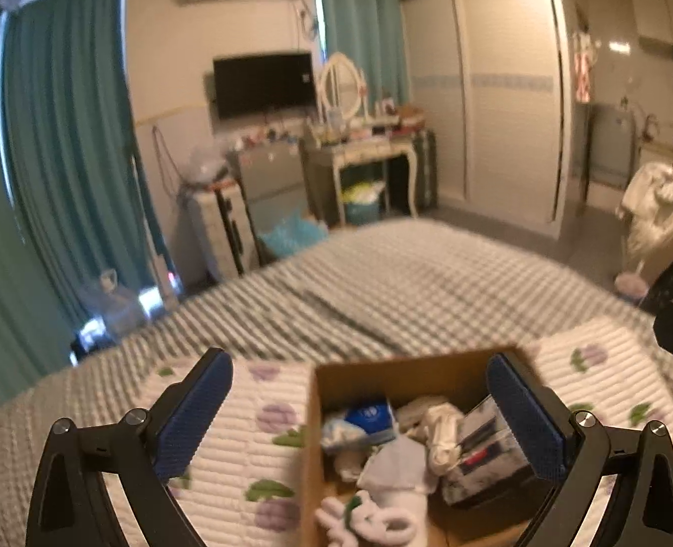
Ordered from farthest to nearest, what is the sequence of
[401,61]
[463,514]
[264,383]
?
[401,61] → [264,383] → [463,514]

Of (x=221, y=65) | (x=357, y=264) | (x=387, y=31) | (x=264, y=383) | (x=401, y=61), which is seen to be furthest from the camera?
(x=401, y=61)

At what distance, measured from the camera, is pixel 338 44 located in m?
1.914

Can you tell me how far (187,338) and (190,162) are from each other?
1.645 meters

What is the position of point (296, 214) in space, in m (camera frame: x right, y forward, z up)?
(-0.255, 1.898, 0.365)

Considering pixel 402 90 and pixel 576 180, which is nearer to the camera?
pixel 576 180

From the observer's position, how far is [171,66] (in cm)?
141.3

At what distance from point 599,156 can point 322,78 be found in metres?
2.707

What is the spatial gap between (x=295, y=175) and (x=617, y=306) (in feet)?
5.847

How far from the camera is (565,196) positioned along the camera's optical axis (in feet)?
5.569

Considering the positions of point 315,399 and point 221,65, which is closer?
point 315,399

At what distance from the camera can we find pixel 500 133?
1.904m

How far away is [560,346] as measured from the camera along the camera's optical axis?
359mm

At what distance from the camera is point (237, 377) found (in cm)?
37.9

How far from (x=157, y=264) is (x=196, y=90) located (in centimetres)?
114.7

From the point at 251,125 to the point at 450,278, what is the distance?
6.086ft

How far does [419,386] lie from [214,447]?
24.3 centimetres

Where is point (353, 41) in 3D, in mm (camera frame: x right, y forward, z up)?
(103, 1940, 1837)

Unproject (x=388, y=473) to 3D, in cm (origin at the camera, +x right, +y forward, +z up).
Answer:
(4.0, 21.3, -16.6)

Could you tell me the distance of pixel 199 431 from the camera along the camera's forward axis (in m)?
0.082

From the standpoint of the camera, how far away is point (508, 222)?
2.182m

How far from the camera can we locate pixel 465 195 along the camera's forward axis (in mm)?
2458

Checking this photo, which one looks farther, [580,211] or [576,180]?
[580,211]
